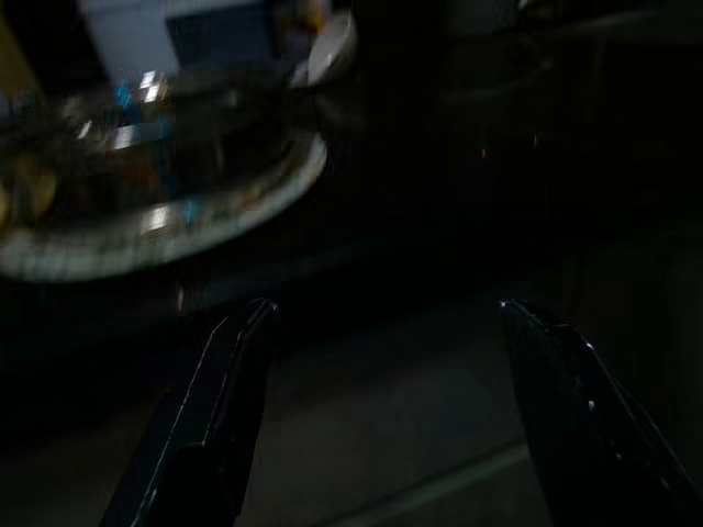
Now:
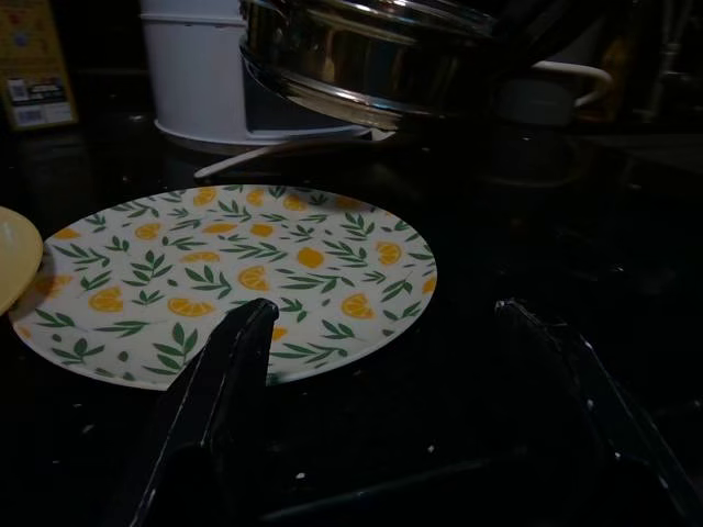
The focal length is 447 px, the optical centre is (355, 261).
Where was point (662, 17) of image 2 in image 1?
out of view
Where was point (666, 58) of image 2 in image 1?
out of view
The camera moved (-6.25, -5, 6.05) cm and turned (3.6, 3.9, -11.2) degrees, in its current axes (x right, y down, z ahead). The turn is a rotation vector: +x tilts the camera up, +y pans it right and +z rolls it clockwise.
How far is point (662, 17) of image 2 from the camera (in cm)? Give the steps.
Match in image 1: out of view, so can't triangulate
Depth: about 73.2 cm
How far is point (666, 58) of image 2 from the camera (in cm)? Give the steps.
Match in image 1: out of view, so can't triangulate
Depth: about 76.3 cm
